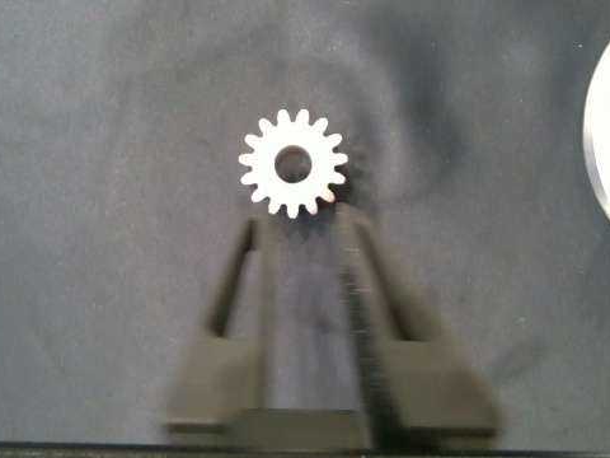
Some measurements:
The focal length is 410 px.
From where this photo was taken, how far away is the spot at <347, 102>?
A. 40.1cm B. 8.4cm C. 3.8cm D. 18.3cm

D. 18.3cm

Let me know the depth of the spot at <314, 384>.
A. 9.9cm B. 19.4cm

B. 19.4cm

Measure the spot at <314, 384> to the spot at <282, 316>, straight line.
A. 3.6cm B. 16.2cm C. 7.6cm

A. 3.6cm

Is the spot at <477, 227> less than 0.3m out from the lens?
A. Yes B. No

A. Yes

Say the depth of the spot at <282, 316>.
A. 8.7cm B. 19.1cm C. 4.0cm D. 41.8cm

B. 19.1cm

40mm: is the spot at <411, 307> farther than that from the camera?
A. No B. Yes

B. Yes

